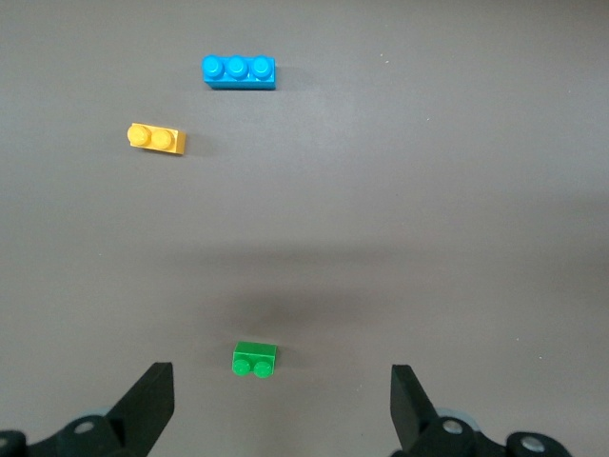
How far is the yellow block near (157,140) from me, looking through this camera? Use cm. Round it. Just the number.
49

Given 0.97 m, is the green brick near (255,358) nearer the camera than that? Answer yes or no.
Yes.

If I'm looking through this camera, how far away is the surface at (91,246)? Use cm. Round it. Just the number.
56

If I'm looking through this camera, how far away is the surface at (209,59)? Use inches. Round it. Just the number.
18

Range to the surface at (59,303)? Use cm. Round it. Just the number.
57

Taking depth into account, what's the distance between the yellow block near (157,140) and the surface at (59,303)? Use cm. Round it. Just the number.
31

